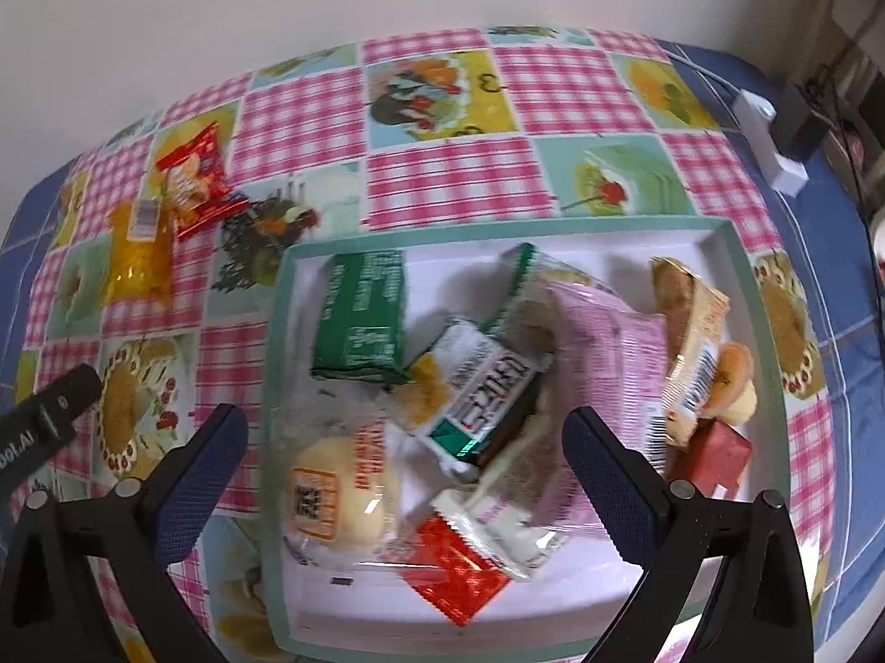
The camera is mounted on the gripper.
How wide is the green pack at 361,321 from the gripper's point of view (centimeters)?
About 4.4 centimeters.
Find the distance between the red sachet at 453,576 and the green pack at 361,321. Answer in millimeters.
About 137 millimeters.
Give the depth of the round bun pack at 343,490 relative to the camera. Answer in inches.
About 5.4 inches.
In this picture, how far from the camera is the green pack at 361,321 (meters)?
About 0.181 meters.
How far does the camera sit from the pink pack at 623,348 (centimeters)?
About 12.4 centimeters.
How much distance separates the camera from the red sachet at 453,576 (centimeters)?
About 14.7 centimeters.
